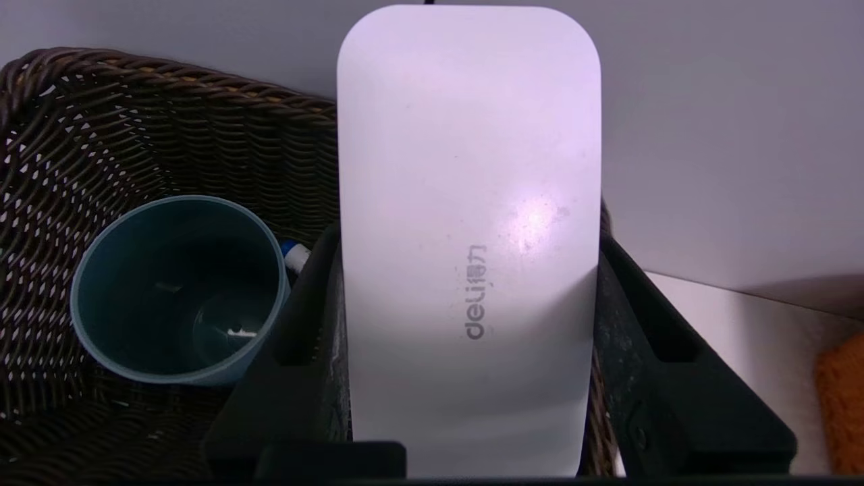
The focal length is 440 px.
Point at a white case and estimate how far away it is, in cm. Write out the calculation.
Location: (469, 79)
Endpoints: (342, 241), (598, 239)
Size in the image = √((598 − 342)² + (241 − 239)²) = 256 px
Physical size ≈ 6.6 cm
Depth = focal length × physical size ÷ size in the image = 440 × 6.6 ÷ 256 = 11.3 cm
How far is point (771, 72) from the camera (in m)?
0.17
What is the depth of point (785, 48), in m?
0.16
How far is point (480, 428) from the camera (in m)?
0.12
